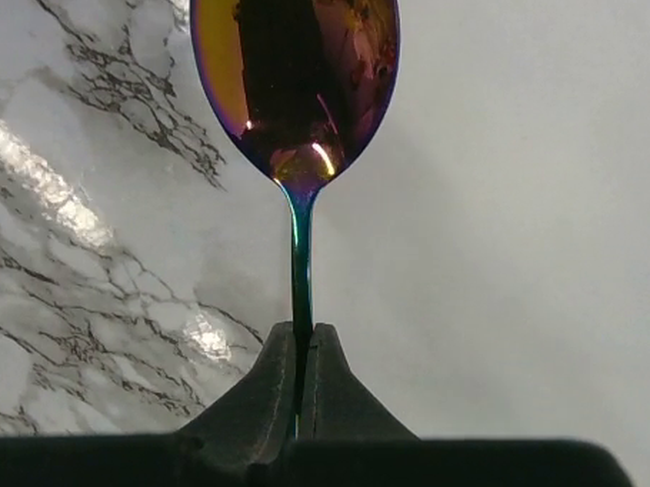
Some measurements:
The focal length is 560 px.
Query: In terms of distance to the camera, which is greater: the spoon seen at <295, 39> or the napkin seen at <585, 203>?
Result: the napkin
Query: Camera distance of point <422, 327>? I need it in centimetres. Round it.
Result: about 22 cm
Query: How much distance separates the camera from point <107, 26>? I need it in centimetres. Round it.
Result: about 20 cm
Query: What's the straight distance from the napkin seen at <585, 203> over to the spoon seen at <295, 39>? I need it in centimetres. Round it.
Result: about 15 cm
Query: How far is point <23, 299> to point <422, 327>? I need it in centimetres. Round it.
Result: about 16 cm
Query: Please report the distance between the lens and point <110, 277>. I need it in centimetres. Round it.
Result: about 21 cm
